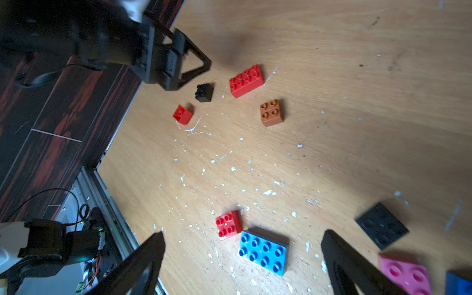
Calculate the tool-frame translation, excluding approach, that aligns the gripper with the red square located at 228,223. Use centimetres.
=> The alignment correction needed for the red square located at 228,223 in the gripper frame is 1.7 centimetres to the left and 12.1 centimetres down.
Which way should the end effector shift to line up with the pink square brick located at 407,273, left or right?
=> The lateral correction needed for the pink square brick located at 407,273 is to the right.
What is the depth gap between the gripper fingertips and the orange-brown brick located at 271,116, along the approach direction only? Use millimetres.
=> Counting only the direction the gripper points, the orange-brown brick located at 271,116 is ahead of the jaw tips by 192 millimetres.
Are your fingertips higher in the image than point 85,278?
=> Yes.
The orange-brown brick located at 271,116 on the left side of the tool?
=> no
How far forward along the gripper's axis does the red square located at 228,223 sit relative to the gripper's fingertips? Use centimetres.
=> In the gripper's forward direction, the gap from the tips to the red square located at 228,223 measures 11.1 centimetres.
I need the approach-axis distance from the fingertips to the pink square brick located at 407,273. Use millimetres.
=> For the fingertips to be even with the pink square brick located at 407,273, the arm must advance 25 millimetres.
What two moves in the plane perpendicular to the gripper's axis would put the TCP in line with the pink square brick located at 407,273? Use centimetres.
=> Aligning the claw with the pink square brick located at 407,273 in the gripper's frame takes 15.4 centimetres to the right and 7.8 centimetres down.
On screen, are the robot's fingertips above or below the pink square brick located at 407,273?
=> In the photo, the robot's fingertips are above the pink square brick located at 407,273.
